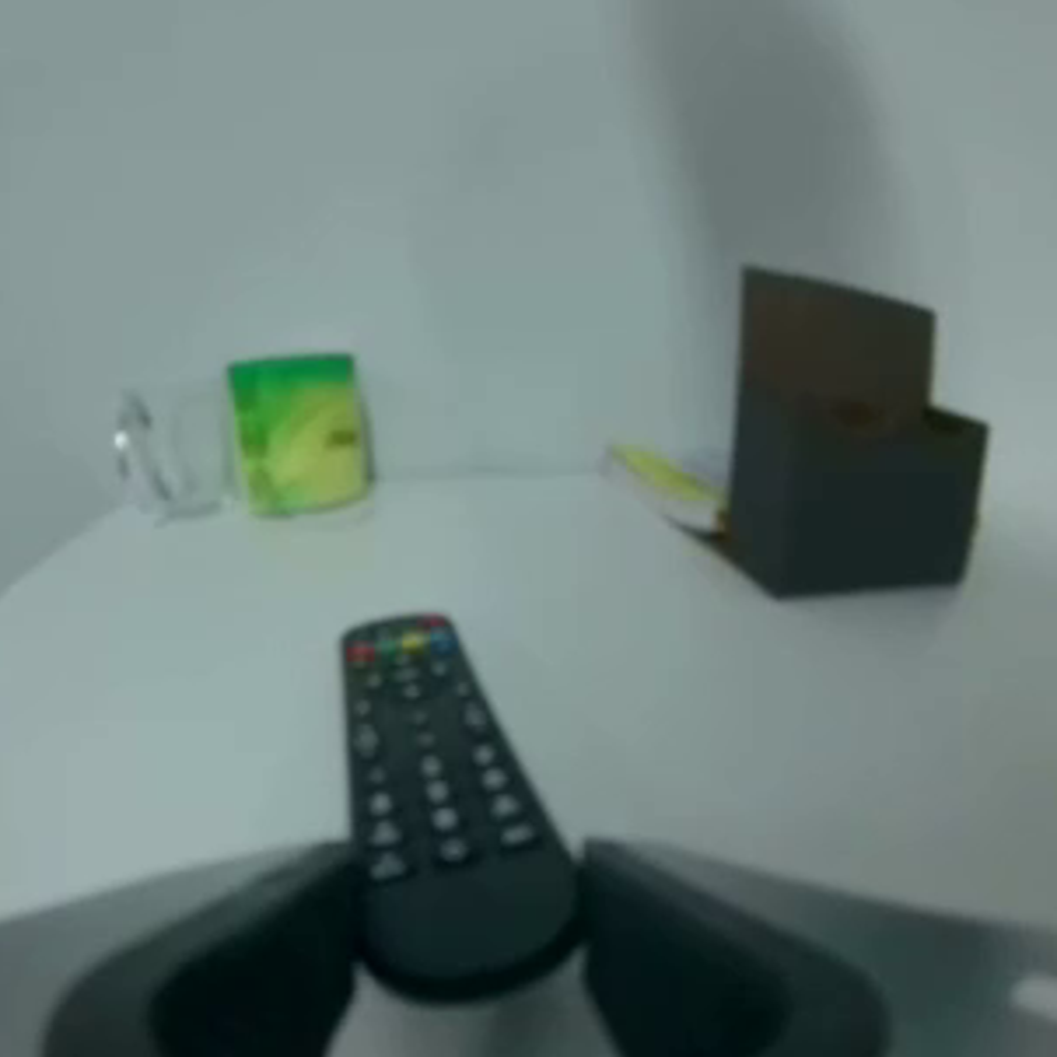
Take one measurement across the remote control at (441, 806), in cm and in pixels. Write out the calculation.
True size ≈ 4.1 cm
Edge pixels: (352, 815), (537, 798)
Size in the image = √((537 - 352)² + (815 - 798)²) = 186 px
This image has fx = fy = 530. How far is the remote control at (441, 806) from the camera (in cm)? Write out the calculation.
Distance from the camera = focal length × true size / size in the image = 530 × 4.1 / 186 = 11.7 cm
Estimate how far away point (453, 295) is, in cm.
38.3
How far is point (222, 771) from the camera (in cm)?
15.4
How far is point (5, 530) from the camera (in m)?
0.42
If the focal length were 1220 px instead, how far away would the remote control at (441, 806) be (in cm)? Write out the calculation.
Distance from the camera = focal length × true size / size in the image = 1220 × 4.1 / 186 = 26.9 cm
